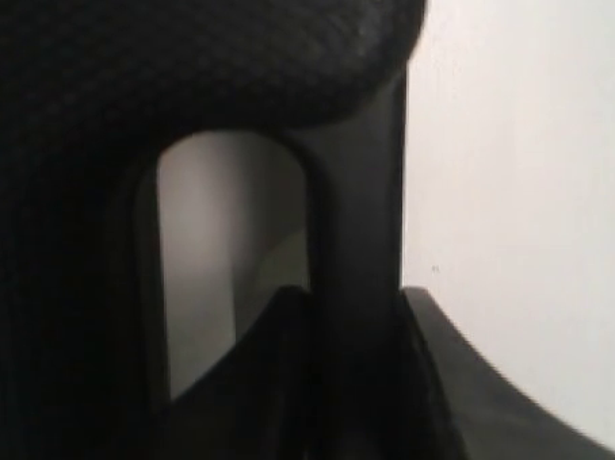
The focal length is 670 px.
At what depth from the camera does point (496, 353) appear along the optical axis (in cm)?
16.0

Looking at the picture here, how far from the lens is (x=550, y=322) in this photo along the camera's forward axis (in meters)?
0.159

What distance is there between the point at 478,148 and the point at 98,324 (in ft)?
0.284

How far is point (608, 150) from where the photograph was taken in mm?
147

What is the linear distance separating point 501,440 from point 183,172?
0.285 ft

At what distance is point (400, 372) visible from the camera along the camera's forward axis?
0.102 metres

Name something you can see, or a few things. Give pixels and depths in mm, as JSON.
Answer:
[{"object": "handle", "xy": [351, 226], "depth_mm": 98}, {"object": "case", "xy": [115, 22], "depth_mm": 79}]

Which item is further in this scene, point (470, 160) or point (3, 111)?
point (470, 160)

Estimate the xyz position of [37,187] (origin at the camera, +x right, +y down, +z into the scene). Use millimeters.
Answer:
(-34, -5, 85)

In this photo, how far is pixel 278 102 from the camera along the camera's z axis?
0.085 m

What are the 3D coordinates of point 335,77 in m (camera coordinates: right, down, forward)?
(0.003, -0.019, 0.083)

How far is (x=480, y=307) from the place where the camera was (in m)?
0.155

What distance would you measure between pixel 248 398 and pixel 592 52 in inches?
4.23

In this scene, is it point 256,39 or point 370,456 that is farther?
point 370,456

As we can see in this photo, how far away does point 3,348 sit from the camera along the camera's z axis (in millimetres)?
92

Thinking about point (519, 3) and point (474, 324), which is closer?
point (519, 3)

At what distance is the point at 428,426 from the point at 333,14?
0.166 ft

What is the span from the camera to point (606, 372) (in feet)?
0.544
